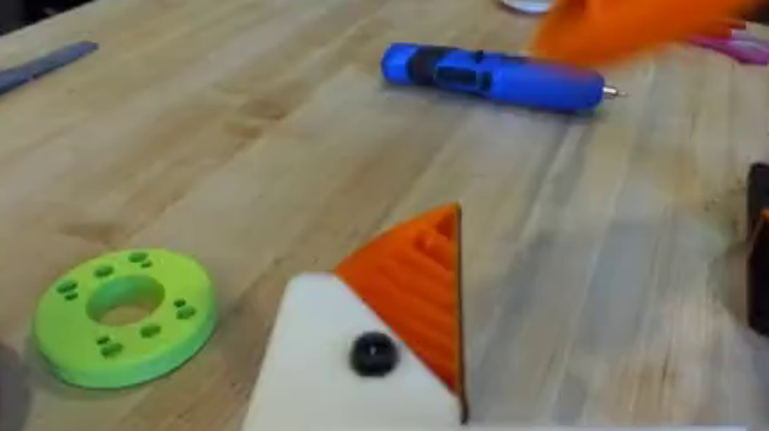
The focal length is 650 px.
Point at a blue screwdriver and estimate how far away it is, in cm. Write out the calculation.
Location: (496, 75)
Edge pixels: (382, 56), (604, 96)
Size in pixels = √((604 - 382)² + (96 - 56)²) = 226 px
Physical size ≈ 20.8 cm
Distance from the camera = focal length × physical size / size in pixels = 650 × 20.8 / 226 = 59.8 cm
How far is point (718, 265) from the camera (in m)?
0.447
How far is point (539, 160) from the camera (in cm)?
53.4
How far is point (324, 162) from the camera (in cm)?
50.3
